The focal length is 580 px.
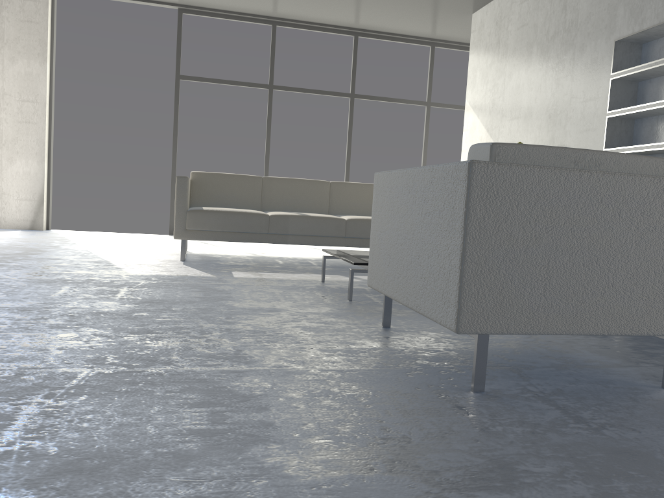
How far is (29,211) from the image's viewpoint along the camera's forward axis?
19.5 feet

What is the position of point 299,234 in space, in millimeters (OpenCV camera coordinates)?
(-233, -106, 4168)

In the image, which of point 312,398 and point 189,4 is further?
point 189,4

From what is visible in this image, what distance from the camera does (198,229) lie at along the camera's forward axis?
4.01 metres

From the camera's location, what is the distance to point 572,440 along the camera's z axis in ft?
3.96

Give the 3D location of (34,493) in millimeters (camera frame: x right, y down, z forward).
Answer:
(-449, 369, 869)

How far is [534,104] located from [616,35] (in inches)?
37.9

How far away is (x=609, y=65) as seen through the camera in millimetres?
3889

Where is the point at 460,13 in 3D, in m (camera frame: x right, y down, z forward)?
(1.32, -2.43, 5.92)

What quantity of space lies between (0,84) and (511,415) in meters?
6.15

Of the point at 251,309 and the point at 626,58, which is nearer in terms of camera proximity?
the point at 251,309

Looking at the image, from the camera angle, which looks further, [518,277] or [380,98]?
[380,98]

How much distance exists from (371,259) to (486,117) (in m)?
3.86

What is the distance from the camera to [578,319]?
4.99ft

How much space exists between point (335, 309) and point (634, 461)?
5.04 feet

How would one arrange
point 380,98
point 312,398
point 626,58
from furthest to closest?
point 380,98 > point 626,58 > point 312,398

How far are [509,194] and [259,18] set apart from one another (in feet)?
18.6

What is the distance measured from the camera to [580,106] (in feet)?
13.7

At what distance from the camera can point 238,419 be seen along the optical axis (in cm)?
121

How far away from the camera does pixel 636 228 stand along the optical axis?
154 centimetres

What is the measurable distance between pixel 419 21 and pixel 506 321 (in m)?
5.49

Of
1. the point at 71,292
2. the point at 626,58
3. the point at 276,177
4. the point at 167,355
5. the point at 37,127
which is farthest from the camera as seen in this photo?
the point at 37,127

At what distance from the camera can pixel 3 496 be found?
86 centimetres
